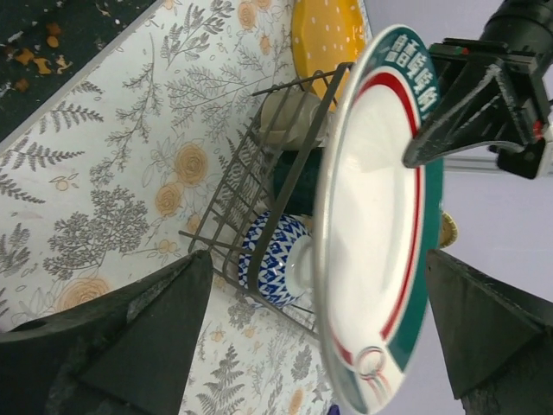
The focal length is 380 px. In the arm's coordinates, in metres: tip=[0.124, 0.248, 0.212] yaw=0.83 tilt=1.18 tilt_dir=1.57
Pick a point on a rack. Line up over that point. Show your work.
Rack: pixel (227, 220)
Where the gripper would land: (49, 209)
Offset right in the image ≈ 0.170 m
Offset up in the image ≈ -0.042 m
Image right, in the arm's axes = (cos(yaw), sin(yaw)) = (cos(0.83), sin(0.83)) = (0.675, 0.738)
Image up, in the arm's axes = (-sin(yaw), cos(yaw)) = (-0.738, 0.675)
Move = offset right · image right + offset up · image up = 0.170 · (0.675, 0.738) + (-0.042) · (-0.738, 0.675) = (0.146, 0.097) m
Goal = tip + move = (0.124, 0.248) + (0.146, 0.097) = (0.270, 0.345) m
Length of the move = √(0.146² + 0.097²) = 0.175 m
Lined up to begin with (within 0.02 m)? 0.175 ≥ 0.02, so no
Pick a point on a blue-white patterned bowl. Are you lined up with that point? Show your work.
Blue-white patterned bowl: pixel (286, 268)
Where the gripper would land: (49, 209)
Offset right in the image ≈ 0.184 m
Offset up in the image ≈ -0.090 m
Image right, in the arm's axes = (cos(yaw), sin(yaw)) = (cos(0.83), sin(0.83)) = (0.675, 0.738)
Image up, in the arm's axes = (-sin(yaw), cos(yaw)) = (-0.738, 0.675)
Move = offset right · image right + offset up · image up = 0.184 · (0.675, 0.738) + (-0.090) · (-0.738, 0.675) = (0.191, 0.075) m
Goal = tip + move = (0.124, 0.248) + (0.191, 0.075) = (0.315, 0.323) m
Length of the move = √(0.191² + 0.075²) = 0.205 m
Lined up (within 0.02 m)? 0.205 ≥ 0.02, so no
